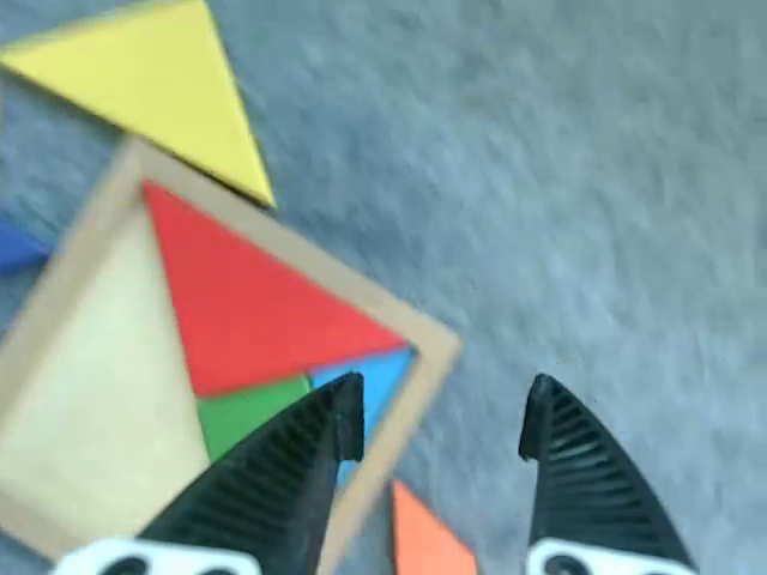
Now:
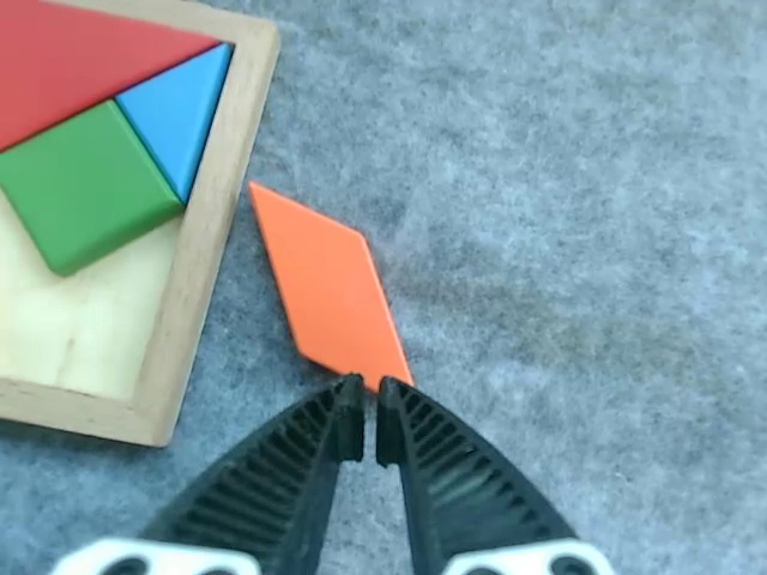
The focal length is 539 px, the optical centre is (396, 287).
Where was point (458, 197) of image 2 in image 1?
hidden
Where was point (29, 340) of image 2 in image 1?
hidden
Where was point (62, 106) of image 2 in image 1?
[260, 370]
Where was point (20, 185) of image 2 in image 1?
[214, 432]
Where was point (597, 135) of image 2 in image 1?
[694, 484]
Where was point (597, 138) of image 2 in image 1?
[693, 486]
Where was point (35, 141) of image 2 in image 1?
[232, 397]
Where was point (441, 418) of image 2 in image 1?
on the gripper
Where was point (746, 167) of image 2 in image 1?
out of view
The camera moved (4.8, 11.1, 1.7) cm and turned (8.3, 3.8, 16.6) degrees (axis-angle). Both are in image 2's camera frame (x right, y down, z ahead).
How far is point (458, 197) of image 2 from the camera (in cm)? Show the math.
Same point in image 1: hidden, so can't triangulate
Depth by eye ~ 15.8 cm
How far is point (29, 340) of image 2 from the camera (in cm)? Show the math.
Same point in image 1: hidden, so can't triangulate
Depth by eye ~ 13.7 cm
